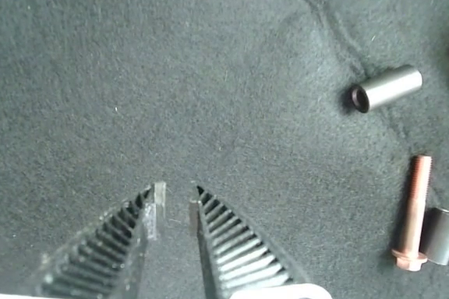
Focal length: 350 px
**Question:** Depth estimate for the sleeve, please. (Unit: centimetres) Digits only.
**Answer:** 18.8

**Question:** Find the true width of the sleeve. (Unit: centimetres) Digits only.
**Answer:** 1.6

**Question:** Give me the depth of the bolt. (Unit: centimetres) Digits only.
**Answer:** 21.1

